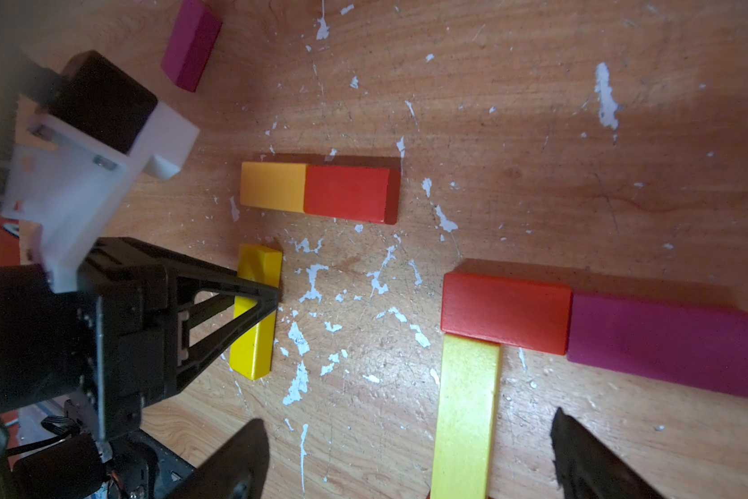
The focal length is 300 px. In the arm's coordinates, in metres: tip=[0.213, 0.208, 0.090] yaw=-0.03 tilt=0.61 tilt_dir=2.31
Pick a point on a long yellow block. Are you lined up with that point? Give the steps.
Long yellow block: pixel (465, 428)
Spot straight below the gripper: (467, 365)
Gap right in the image ≈ -0.001 m
Gap up in the image ≈ -0.031 m
Image right, in the arm's axes = (cos(yaw), sin(yaw)) = (cos(-0.03), sin(-0.03)) = (1.000, -0.030)
Image up, in the arm's axes = (-sin(yaw), cos(yaw)) = (0.030, 1.000)
Move = gap right × image right + gap up × image up = -0.001 × (1.000, -0.030) + (-0.031) × (0.030, 1.000) = (-0.002, -0.031) m
New position = tip + move = (0.213, 0.208) + (-0.002, -0.031) = (0.211, 0.177) m
Length of the move = √((-0.002)² + (-0.031)²) = 0.031 m
Lined up (within 0.02 m)? 0.031 ≥ 0.02, so no
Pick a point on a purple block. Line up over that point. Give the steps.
Purple block: pixel (658, 344)
Spot straight below the gripper: (467, 365)
Gap right in the image ≈ 0.076 m
Gap up in the image ≈ 0.020 m
Image right, in the arm's axes = (cos(yaw), sin(yaw)) = (cos(-0.03), sin(-0.03)) = (1.000, -0.030)
Image up, in the arm's axes = (-sin(yaw), cos(yaw)) = (0.030, 1.000)
Move = gap right × image right + gap up × image up = 0.076 × (1.000, -0.030) + 0.020 × (0.030, 1.000) = (0.077, 0.018) m
New position = tip + move = (0.213, 0.208) + (0.077, 0.018) = (0.290, 0.226) m
Length of the move = √(0.077² + 0.018²) = 0.079 m
Lined up already (within 0.02 m)? 0.079 ≥ 0.02, so no
